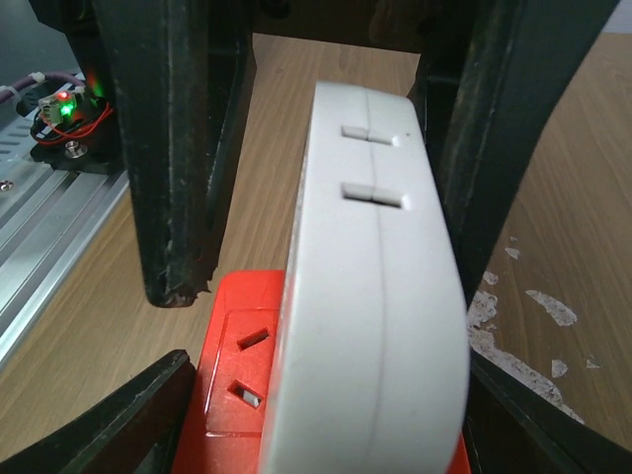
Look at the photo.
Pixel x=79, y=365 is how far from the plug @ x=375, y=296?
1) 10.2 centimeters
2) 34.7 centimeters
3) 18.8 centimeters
3
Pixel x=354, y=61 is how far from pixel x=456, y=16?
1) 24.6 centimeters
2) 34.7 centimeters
2
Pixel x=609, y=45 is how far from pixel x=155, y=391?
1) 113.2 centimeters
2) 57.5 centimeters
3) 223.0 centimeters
2
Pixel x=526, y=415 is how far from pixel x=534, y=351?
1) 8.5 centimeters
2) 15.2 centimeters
2
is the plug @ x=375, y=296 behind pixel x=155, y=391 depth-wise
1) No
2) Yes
1
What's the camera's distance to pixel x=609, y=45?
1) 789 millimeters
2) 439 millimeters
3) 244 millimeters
2
